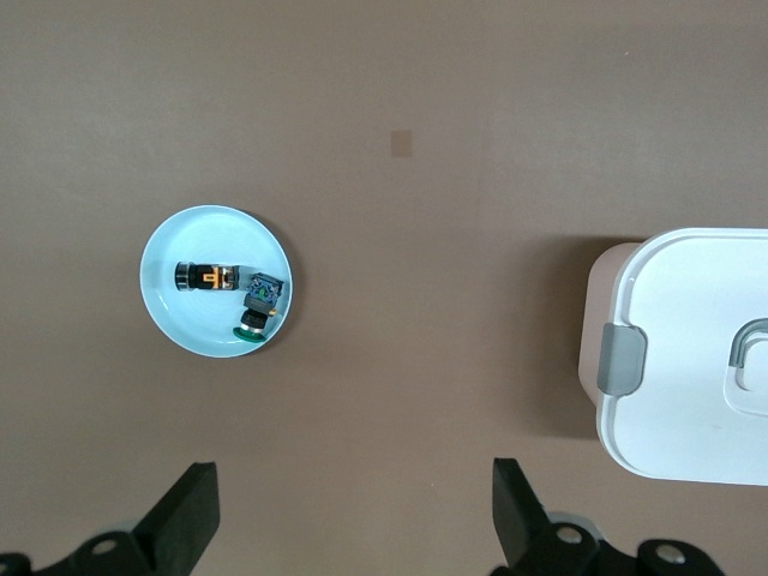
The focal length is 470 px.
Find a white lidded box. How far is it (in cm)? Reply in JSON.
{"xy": [696, 348], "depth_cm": 40.8}
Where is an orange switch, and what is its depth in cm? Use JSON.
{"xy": [210, 276], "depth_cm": 53.0}
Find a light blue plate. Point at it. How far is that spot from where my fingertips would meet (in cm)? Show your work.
Where the fingertips would meet: pixel (358, 469), depth ~ 16.4 cm
Light blue plate: pixel (192, 324), depth ~ 57.9 cm
Forward = object depth - fingertip depth = 57.9 - 16.4 = 41.5 cm
Right of the fingertips ~ -23.3 cm
Down from the fingertips ~ -2.3 cm
Straight-line distance = sqrt(forward**2 + right**2 + down**2) = sqrt(41.5**2 + (-23.3)**2 + (-2.3)**2) = 47.6 cm
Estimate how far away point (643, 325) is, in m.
0.406
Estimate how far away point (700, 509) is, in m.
0.604
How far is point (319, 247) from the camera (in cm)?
55.7
